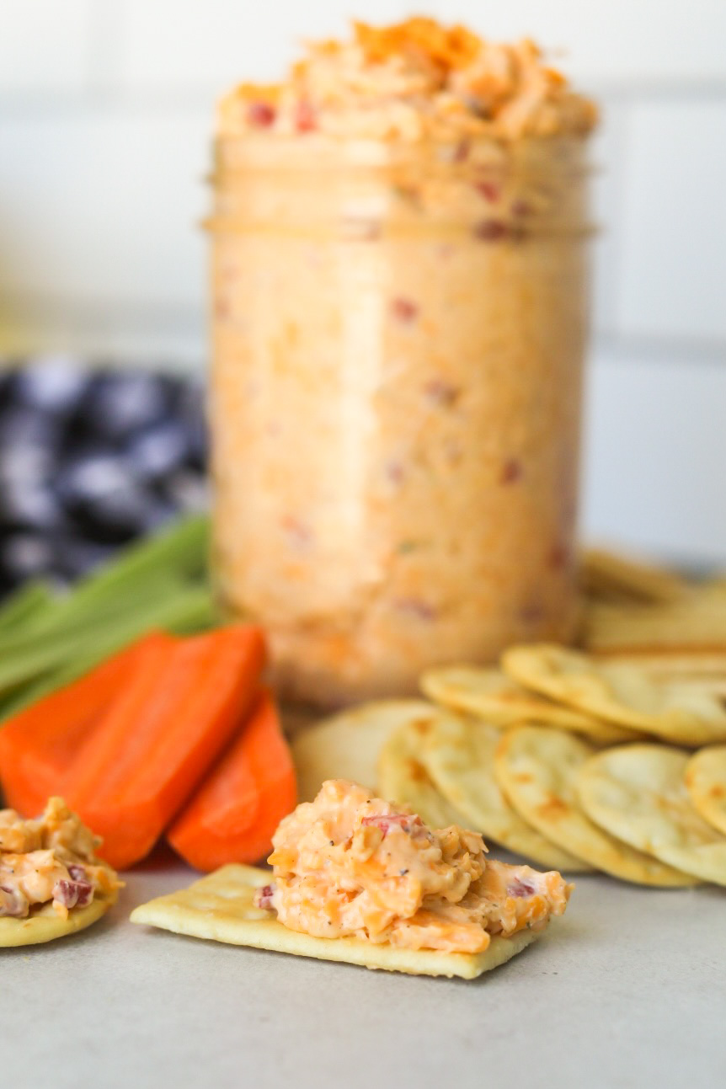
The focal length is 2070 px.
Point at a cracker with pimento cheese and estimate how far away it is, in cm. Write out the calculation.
Position in the image: (371, 891)
Opposite edges: (138, 907), (566, 898)
Size in pixels = √((566 - 138)² + (907 - 898)²) = 428 px
Actual size ≈ 7.0 cm
Depth = focal length · actual size / size in pixels = 2070 · 7.0 / 428 = 33.9 cm
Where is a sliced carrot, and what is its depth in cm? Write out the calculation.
Position in the image: (163, 738)
Opposite edges: (100, 853), (242, 627)
Size in pixels = √((242 - 100)² + (853 - 627)²) = 267 px
Actual size ≈ 5.0 cm
Depth = focal length · actual size / size in pixels = 2070 · 5.0 / 267 = 38.8 cm
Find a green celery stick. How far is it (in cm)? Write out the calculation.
Position in the image: (149, 561)
Opposite edges: (67, 599), (208, 534)
Size in pixels = √((208 - 67)² + (599 - 534)²) = 155 px
Actual size ≈ 3.9 cm
Depth = focal length · actual size / size in pixels = 2070 · 3.9 / 155 = 52.1 cm
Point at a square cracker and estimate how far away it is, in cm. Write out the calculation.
Position in the image: (261, 930)
Opposite edges: (137, 907), (503, 963)
Size in pixels = √((503 - 137)² + (963 - 907)²) = 370 px
Actual size ≈ 6.1 cm
Depth = focal length · actual size / size in pixels = 2070 · 6.1 / 370 = 34.1 cm
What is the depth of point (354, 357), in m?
0.425
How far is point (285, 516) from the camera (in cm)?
43.9
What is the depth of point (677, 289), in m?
0.640
